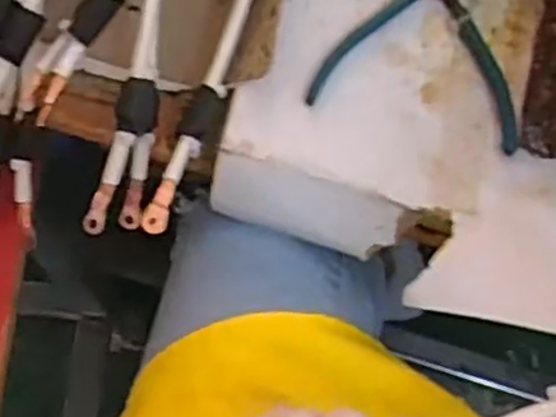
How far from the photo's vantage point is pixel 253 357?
0.463 m

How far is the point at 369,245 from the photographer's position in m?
0.494

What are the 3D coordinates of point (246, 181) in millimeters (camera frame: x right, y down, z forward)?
(-18, -16, 482)

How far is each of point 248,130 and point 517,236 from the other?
171 mm

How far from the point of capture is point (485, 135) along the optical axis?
488 millimetres

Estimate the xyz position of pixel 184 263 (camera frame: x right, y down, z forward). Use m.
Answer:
(-0.060, 0.035, 0.523)

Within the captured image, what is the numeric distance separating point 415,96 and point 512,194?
0.274ft

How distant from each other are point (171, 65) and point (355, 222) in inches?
6.20

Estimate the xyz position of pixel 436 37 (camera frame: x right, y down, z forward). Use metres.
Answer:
(0.100, -0.107, 0.514)

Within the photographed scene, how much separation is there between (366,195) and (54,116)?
0.661 feet

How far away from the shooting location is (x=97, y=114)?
516 mm

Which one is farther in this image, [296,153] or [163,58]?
[163,58]

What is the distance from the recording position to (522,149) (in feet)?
1.610

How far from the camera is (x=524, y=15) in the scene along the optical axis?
524 mm

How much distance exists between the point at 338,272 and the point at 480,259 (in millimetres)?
97

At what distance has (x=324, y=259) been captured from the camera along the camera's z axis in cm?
52.7

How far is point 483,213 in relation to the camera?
1.575 ft

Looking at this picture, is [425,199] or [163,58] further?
[163,58]

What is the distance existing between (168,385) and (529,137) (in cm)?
26.0

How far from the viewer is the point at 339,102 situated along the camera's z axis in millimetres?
494
